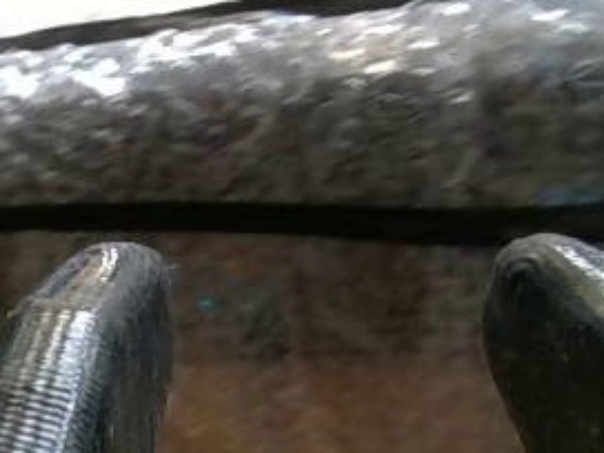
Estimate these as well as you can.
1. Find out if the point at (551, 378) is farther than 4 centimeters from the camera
Yes
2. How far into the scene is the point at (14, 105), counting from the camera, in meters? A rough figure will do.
0.26 meters
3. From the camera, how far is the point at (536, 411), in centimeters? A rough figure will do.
9 centimeters
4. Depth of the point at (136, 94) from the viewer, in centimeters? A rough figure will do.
25 centimeters
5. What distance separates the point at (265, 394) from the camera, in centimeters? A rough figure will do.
28 centimeters
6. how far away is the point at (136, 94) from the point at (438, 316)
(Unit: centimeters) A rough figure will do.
11 centimeters
